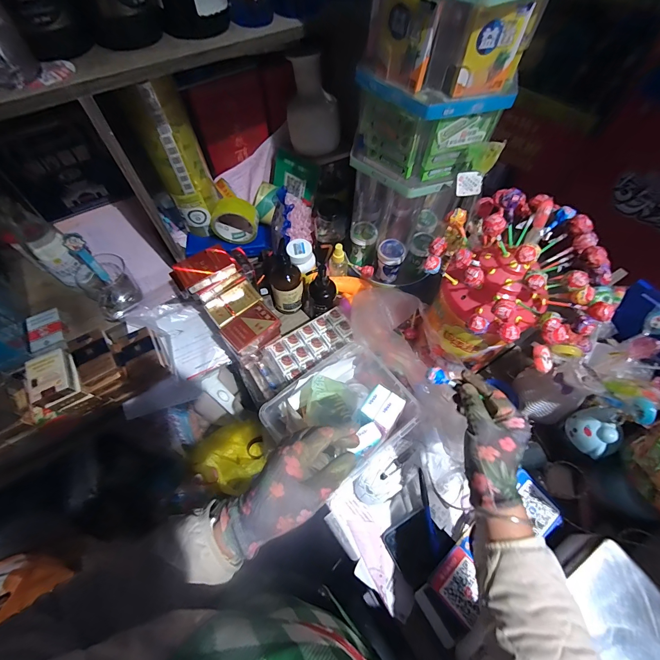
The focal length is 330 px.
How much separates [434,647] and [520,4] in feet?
2.472

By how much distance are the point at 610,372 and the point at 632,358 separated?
0.033 m

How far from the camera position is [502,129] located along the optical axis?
5.783 ft

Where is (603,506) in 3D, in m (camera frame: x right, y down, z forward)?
(0.426, 0.276, 0.511)

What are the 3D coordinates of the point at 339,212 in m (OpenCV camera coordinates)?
(0.018, -0.229, 0.641)

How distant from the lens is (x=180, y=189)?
2.007 ft

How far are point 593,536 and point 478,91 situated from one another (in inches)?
23.63

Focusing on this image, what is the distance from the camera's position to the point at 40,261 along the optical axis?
0.637 meters

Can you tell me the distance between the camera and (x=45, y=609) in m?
0.298

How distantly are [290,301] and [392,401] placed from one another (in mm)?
279

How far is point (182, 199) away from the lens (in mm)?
632

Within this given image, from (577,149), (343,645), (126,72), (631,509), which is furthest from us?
(577,149)

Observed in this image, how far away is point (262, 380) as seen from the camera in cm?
62.3

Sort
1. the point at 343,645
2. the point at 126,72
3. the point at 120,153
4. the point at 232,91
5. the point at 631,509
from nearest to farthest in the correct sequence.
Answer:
1. the point at 343,645
2. the point at 126,72
3. the point at 120,153
4. the point at 631,509
5. the point at 232,91

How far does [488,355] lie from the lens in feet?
1.833

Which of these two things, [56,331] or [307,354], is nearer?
[307,354]

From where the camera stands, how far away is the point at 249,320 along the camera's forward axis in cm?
54.8

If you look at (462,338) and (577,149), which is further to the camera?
(577,149)

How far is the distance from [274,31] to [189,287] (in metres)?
0.375

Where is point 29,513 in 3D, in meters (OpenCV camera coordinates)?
(-0.636, 0.388, 0.694)

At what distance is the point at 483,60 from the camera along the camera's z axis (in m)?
0.348

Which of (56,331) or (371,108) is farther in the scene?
(56,331)

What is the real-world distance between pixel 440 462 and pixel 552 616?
245mm
